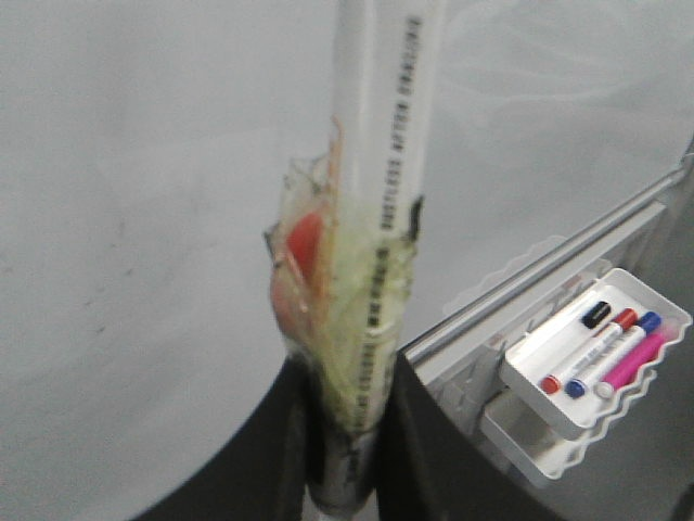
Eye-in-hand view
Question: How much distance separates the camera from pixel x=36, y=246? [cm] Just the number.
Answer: 13.5

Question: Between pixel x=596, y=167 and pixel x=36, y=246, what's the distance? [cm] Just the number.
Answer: 33.8

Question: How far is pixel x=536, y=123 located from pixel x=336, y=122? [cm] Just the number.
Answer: 22.0

